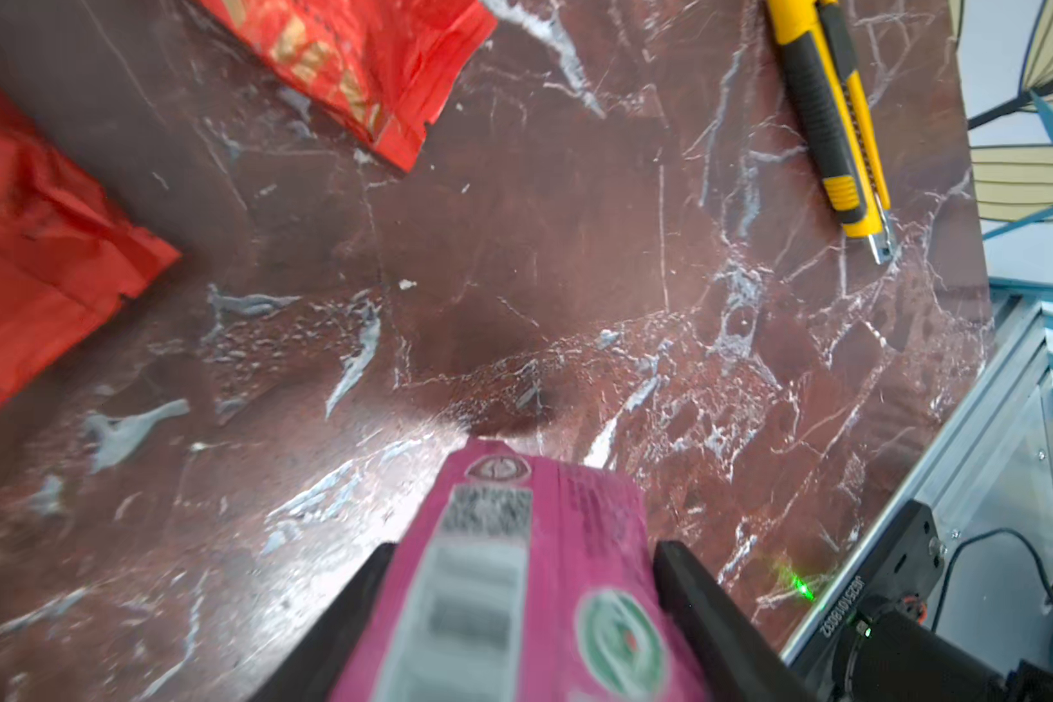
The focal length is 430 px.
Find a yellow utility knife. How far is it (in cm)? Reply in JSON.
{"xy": [806, 11], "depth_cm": 19.5}
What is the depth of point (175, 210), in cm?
12.0
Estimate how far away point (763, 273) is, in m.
0.225
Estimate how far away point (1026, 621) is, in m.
0.416
